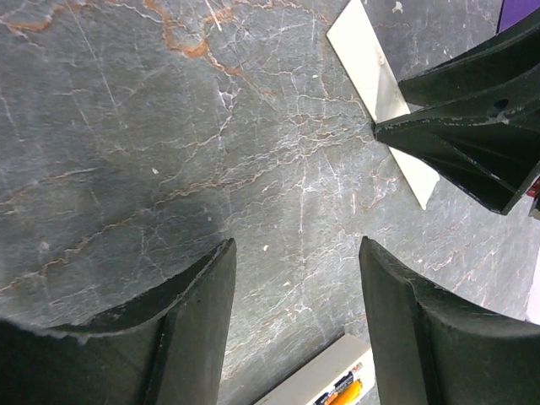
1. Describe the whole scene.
A dark grey, stone-like surface with pale and rusty veins fills most of the view, with two dark gripper fingers at the bottom edge. At the upper right, another black gripper is touching or holding a flat white object. A white item with a colourful printed end lies at the bottom, partly hidden by a finger.
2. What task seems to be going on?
Handling a flat white object, perhaps picking it up or placing it.
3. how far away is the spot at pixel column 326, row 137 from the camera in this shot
Roughly 182 mm
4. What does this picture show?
A wrist camera's view of a veined dark grey surface, with a black gripper at a flat white object and a white item with a colourful end near the bottom.
